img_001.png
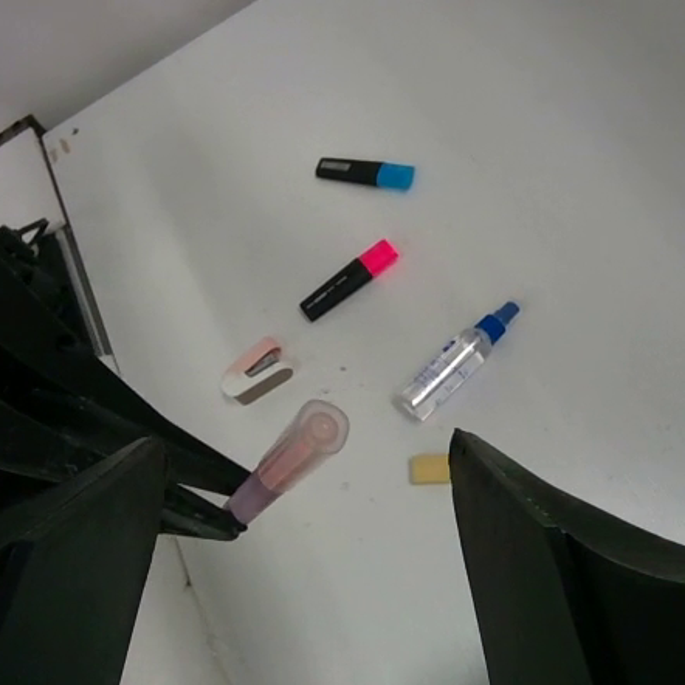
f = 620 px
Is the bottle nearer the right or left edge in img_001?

right

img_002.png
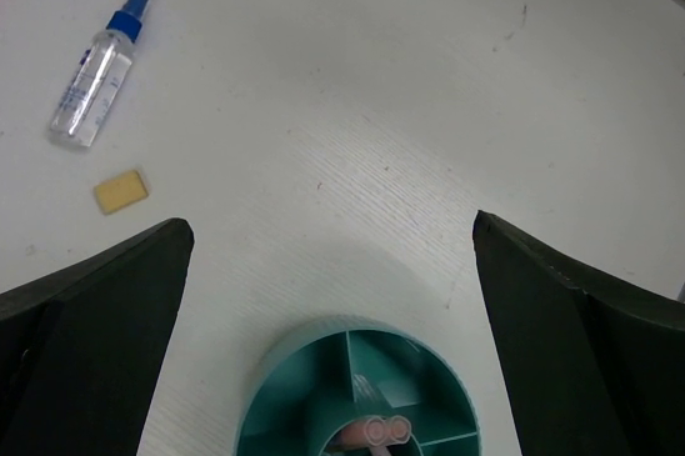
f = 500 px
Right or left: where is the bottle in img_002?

left

